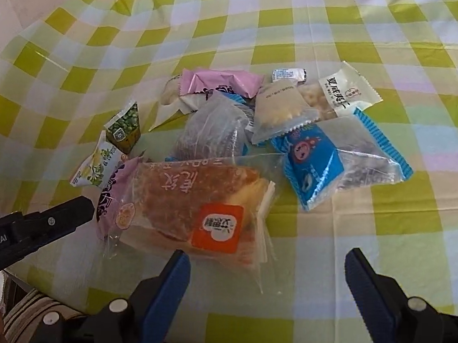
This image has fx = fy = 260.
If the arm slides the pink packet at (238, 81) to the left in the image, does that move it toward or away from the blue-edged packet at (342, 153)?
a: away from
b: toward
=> a
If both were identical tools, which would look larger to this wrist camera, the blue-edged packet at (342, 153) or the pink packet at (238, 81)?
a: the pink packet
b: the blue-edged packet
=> b
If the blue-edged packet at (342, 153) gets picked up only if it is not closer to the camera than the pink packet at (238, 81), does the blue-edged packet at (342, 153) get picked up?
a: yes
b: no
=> b
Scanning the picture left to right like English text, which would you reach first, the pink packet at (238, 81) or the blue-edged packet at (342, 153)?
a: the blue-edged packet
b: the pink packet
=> b
